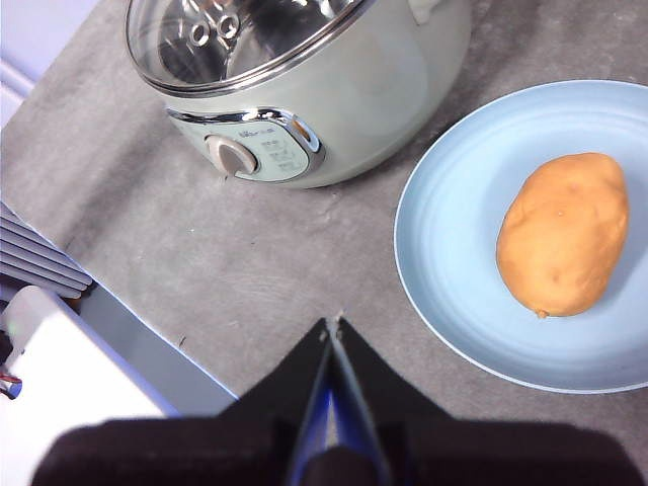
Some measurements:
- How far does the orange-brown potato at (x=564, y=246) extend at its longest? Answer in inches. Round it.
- I'd guess 4 in.
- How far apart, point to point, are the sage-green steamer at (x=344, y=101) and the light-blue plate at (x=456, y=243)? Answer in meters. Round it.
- Roughly 0.12 m.
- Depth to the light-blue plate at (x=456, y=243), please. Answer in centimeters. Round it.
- I'd estimate 32 cm.
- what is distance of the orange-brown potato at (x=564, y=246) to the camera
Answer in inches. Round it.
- Roughly 9 in from the viewpoint.
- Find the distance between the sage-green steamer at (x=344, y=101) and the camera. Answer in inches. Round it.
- It's about 11 in away.
